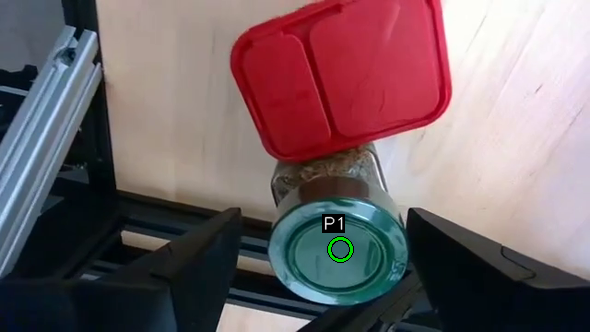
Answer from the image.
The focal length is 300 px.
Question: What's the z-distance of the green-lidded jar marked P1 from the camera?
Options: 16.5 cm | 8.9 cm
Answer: 8.9 cm

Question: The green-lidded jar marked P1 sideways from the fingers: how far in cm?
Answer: Right: 0.3 cm

